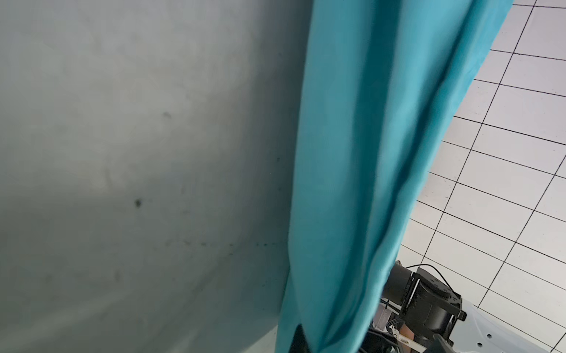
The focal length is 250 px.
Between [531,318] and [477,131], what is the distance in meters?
0.46

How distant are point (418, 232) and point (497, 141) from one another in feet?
0.93

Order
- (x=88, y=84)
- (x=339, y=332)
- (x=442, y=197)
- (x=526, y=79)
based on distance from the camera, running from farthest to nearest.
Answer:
(x=442, y=197), (x=526, y=79), (x=339, y=332), (x=88, y=84)

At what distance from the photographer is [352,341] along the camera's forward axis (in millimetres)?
69

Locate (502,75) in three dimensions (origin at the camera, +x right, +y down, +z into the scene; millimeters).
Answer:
(479, -208, 503)

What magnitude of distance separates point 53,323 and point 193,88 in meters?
0.05

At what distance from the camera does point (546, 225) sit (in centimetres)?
49.0

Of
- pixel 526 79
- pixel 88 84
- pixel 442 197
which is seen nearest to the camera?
pixel 88 84

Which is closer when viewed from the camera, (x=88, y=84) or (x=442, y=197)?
(x=88, y=84)

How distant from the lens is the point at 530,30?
1.528 feet

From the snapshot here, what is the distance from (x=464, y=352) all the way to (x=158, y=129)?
46.1 cm

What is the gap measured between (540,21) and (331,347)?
0.71 metres

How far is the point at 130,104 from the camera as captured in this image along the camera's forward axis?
45 mm

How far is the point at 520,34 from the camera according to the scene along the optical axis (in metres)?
0.47

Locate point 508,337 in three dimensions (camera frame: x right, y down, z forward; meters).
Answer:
(0.322, 0.215, 0.307)

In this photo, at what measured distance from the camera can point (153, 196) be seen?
2.12 inches

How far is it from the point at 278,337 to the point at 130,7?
0.391ft

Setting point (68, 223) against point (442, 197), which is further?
point (442, 197)

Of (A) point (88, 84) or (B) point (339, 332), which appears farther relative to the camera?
(B) point (339, 332)

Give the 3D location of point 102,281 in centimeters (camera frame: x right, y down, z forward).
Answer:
(-3.7, 2.1, 5.5)

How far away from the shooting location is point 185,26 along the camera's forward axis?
0.05 m

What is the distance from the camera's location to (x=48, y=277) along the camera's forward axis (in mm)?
47

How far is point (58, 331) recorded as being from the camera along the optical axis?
0.170 feet
